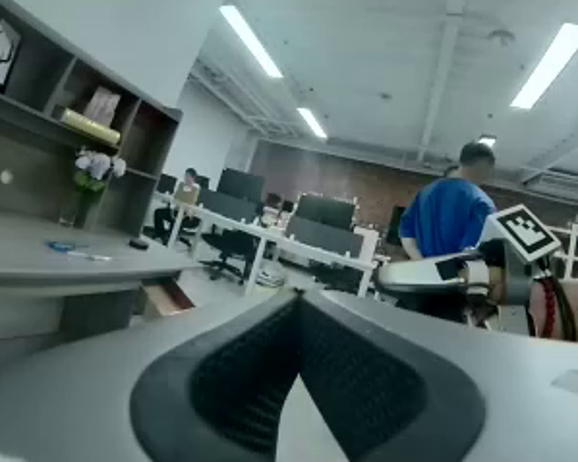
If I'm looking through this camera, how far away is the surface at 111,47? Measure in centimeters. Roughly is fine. 87
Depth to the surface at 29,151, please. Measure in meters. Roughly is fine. 0.77
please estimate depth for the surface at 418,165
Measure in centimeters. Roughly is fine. 496
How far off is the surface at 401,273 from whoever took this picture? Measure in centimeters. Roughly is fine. 27
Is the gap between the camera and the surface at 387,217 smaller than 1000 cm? Yes
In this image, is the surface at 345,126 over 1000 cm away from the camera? No
